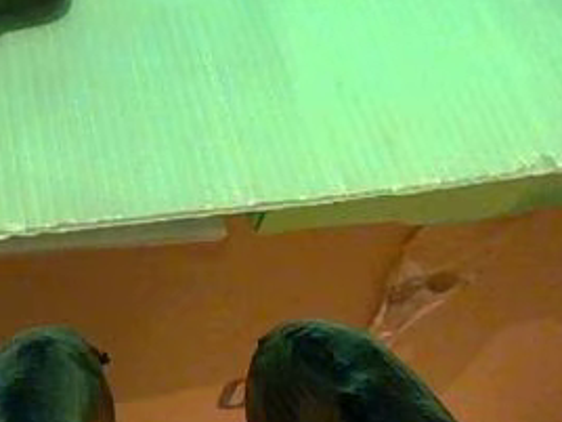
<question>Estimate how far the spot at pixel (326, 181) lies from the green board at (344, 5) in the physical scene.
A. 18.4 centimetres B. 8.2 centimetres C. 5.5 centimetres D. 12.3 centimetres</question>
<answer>C</answer>
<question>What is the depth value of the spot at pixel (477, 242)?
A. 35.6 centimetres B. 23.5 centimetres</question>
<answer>A</answer>
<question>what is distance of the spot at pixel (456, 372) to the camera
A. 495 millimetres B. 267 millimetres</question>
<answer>A</answer>
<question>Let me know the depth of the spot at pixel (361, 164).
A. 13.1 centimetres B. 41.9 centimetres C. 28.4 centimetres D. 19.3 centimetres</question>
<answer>D</answer>
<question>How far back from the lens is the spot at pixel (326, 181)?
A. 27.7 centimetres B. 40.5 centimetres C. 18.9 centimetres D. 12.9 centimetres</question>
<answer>C</answer>
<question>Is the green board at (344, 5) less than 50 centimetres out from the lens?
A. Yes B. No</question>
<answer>A</answer>
